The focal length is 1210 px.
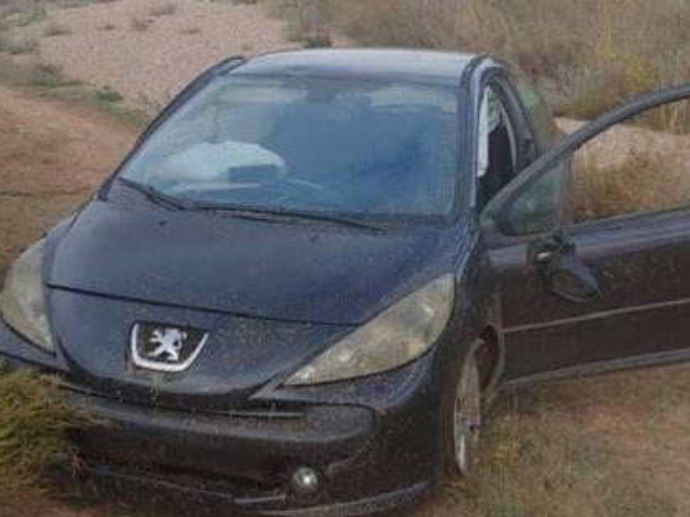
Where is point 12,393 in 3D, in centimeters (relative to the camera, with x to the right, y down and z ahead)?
(-100, 41, 361)

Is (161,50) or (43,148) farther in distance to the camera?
(161,50)

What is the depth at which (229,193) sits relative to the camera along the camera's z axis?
4.58 metres

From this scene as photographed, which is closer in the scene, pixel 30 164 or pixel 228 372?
pixel 228 372

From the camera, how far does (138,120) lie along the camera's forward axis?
1252 cm

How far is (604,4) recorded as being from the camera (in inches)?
561

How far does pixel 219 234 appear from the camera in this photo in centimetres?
423

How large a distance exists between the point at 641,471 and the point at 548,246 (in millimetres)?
915

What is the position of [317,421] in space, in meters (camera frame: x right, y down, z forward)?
(-0.08, 0.48, 3.56)

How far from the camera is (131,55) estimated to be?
60.9ft

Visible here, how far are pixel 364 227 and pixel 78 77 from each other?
1261 cm

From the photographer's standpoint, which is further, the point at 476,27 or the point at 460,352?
the point at 476,27

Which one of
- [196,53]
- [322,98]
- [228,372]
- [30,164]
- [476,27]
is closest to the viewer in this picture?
[228,372]

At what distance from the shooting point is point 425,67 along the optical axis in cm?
521

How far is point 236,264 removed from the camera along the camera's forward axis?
3.98 metres

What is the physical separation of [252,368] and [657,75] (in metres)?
9.30

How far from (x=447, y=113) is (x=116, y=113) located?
8.56 m

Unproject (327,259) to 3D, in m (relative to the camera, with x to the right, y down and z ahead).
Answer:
(-0.06, 0.00, 4.03)

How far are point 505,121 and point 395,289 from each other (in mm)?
1691

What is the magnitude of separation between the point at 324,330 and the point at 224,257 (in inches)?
20.6

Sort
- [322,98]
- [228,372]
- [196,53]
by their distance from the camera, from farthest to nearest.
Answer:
[196,53] → [322,98] → [228,372]

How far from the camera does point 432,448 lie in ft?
12.4

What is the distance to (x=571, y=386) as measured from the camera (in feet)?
17.6
